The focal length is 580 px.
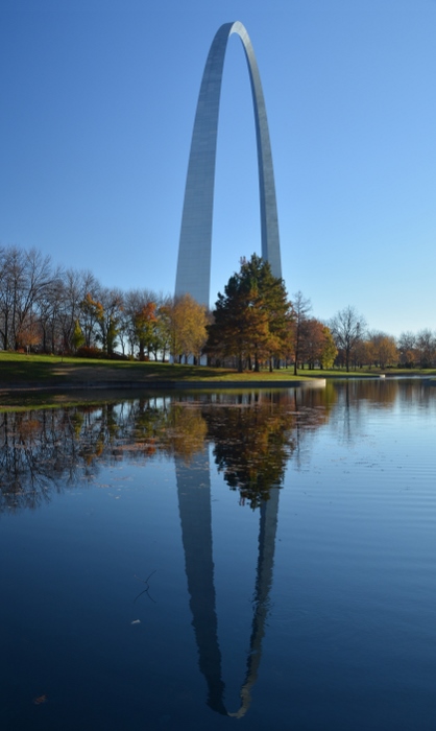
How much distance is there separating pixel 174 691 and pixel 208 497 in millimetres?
4037

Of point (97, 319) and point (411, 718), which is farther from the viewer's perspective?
point (97, 319)

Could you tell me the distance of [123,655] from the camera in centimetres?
329

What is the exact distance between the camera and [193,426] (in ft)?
48.1

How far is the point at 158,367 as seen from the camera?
147ft

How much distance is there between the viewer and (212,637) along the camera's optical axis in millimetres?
3514

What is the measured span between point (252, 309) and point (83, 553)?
127 feet

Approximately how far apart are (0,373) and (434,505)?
1279 inches

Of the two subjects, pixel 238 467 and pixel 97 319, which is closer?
pixel 238 467

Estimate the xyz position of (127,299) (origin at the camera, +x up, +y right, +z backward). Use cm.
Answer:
(808, -1101, -7100)

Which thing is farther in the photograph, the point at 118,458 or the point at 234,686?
the point at 118,458

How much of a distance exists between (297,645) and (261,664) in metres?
0.29

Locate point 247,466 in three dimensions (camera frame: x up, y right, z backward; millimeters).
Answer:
(-1567, 463, -9062)

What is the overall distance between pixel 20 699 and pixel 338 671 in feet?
5.42

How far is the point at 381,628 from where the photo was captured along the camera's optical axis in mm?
3600

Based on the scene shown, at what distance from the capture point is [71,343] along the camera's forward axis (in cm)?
6244

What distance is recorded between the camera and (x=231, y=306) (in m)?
43.7

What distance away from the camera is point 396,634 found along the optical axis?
3527 mm

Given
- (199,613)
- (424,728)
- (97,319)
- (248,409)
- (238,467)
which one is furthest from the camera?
(97,319)

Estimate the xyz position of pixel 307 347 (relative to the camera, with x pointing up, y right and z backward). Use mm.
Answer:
(2145, 10478, -68375)

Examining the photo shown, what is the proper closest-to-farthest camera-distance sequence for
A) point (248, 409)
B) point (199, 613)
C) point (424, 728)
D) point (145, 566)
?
point (424, 728) → point (199, 613) → point (145, 566) → point (248, 409)

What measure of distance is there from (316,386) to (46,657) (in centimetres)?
3828

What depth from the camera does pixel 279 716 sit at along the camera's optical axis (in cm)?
278
